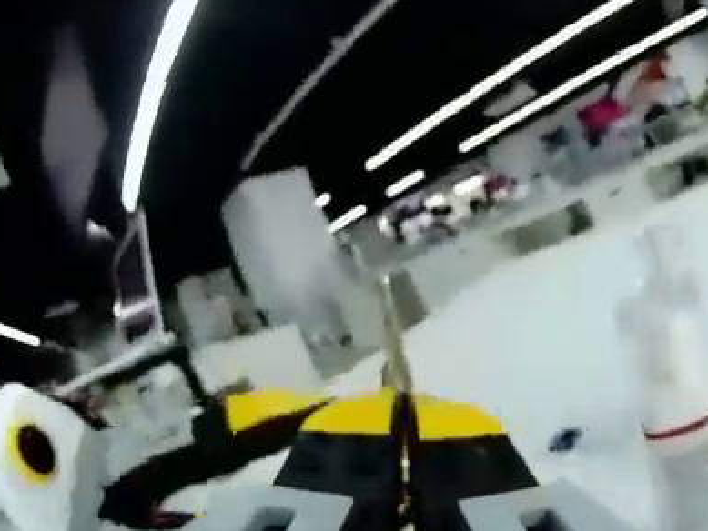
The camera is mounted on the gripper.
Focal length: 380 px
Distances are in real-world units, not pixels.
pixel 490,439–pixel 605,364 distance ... 268mm
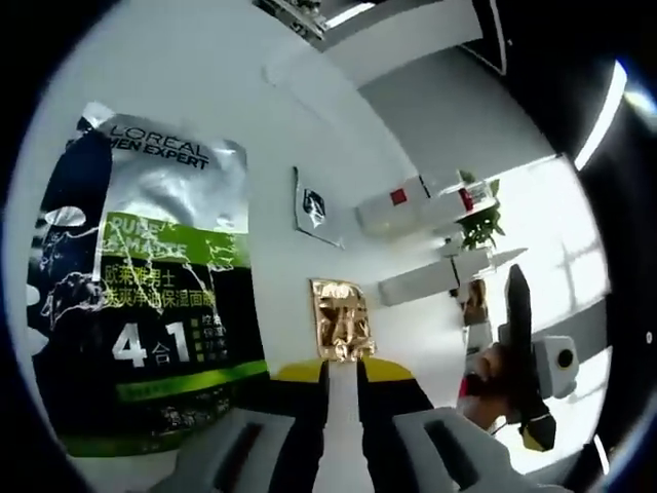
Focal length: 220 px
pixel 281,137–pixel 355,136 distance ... 225mm
